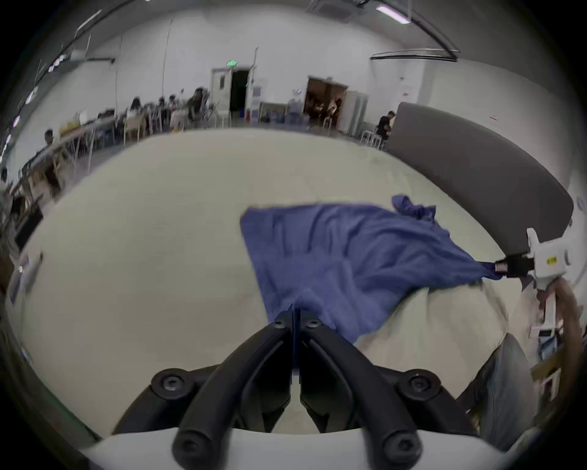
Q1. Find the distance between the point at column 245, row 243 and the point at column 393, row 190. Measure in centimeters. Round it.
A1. Somewhere around 54 centimeters.

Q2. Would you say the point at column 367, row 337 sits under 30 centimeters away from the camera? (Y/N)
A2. Y.

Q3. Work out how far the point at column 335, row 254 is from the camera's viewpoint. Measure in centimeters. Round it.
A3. Close to 25 centimeters.

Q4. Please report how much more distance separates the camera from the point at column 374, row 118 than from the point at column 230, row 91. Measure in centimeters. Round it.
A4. 145 centimeters.

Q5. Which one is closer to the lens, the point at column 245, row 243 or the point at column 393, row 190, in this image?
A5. It looks like the point at column 245, row 243 is nearer.

